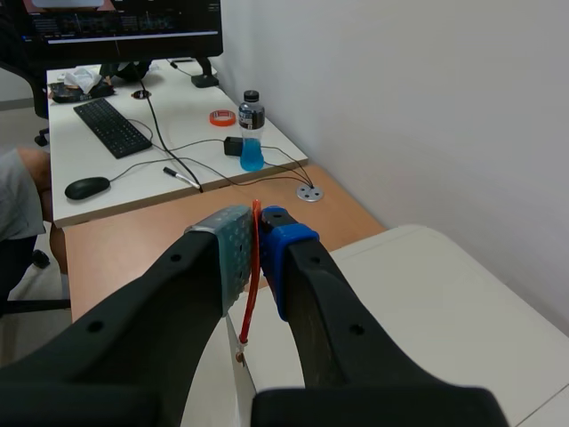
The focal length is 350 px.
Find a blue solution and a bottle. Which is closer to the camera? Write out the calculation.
Blue solution: at (252, 156), depth ≈ 98.8 cm
Bottle: at (252, 111), depth ≈ 88.6 cm
Compare the depths: 88.6 < 98.8
Closer: bottle
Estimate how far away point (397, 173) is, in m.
0.768
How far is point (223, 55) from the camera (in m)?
1.457
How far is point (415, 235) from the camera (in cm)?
53.4
